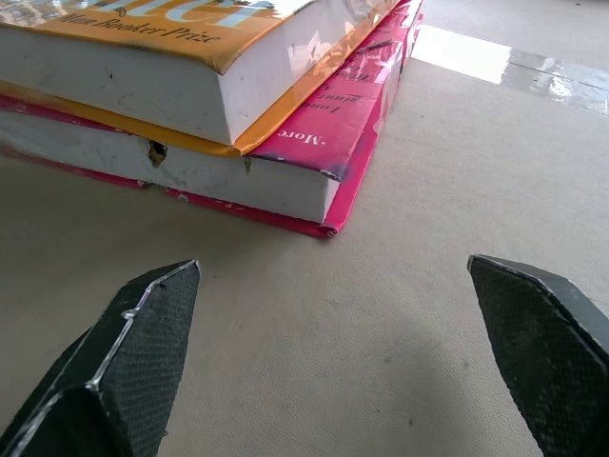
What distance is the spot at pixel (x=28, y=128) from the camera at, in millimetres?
The camera is 151 mm from the spot at pixel (x=28, y=128).
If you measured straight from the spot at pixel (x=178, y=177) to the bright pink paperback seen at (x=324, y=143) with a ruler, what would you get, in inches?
Just about 2.2 in.
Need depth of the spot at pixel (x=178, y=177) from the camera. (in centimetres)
Looks like 13.9 cm.
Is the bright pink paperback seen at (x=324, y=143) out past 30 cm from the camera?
No
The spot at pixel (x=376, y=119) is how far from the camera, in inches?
Looks like 6.2 in.
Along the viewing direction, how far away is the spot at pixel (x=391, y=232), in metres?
I'd say 0.133 m.
